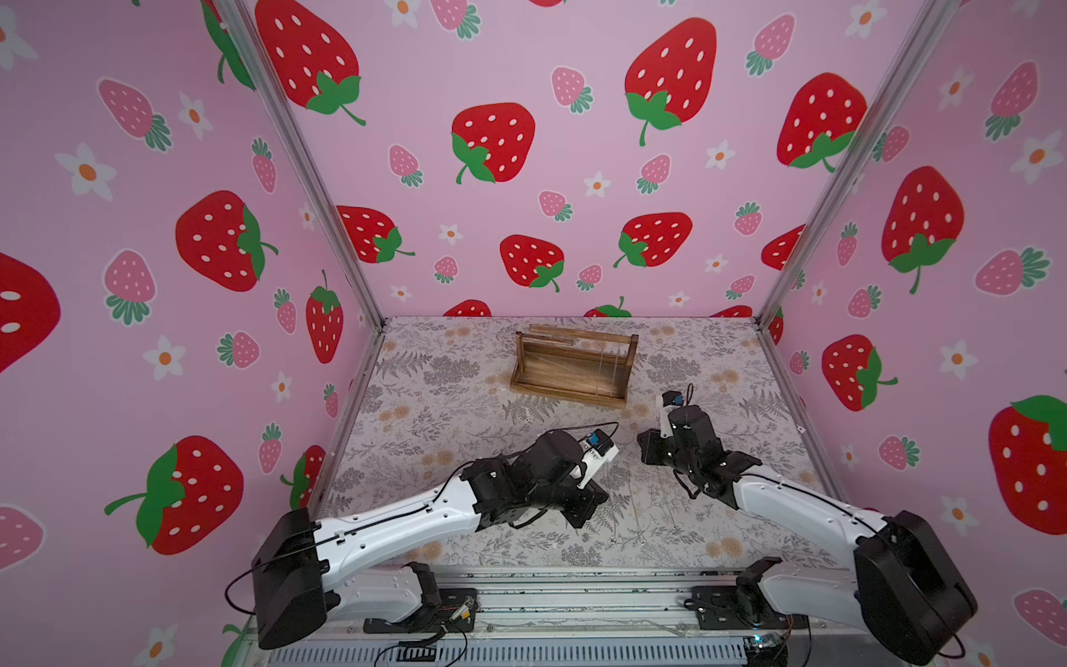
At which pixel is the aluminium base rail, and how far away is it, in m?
(529, 618), 0.753 m
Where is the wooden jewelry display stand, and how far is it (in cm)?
(553, 361), 113.4 cm
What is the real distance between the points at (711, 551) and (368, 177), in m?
1.104
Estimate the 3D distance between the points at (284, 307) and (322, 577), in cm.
64.3
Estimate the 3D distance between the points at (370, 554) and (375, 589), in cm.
15.8
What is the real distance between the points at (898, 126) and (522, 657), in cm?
122.9
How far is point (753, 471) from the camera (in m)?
0.608
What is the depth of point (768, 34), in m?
0.739
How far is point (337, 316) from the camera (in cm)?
106.6
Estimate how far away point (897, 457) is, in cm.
79.2
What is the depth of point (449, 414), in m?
1.030
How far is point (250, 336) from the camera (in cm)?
74.6
